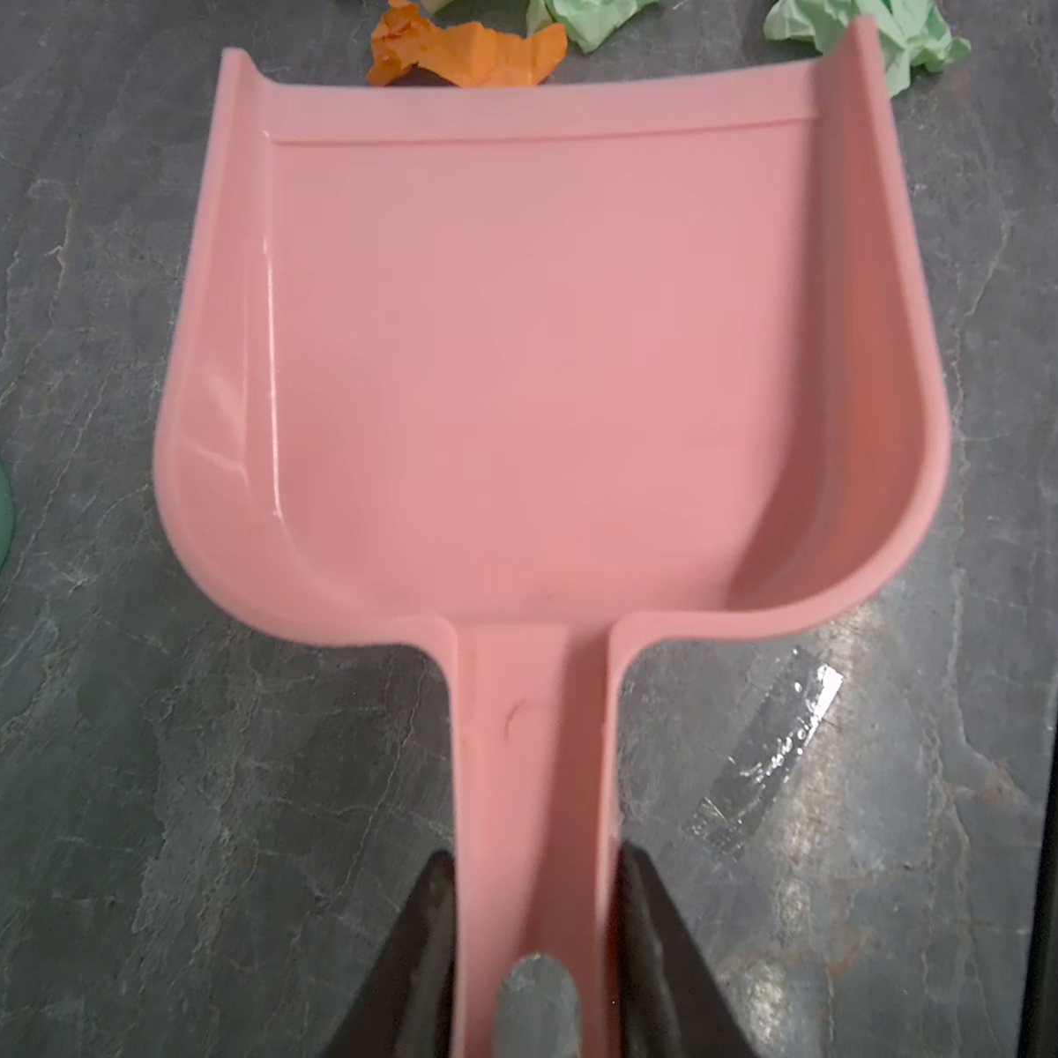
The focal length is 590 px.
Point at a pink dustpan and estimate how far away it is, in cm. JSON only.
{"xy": [556, 409], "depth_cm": 13.0}
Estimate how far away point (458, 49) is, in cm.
28.6
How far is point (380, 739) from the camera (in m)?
0.204
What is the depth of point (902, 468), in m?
0.100
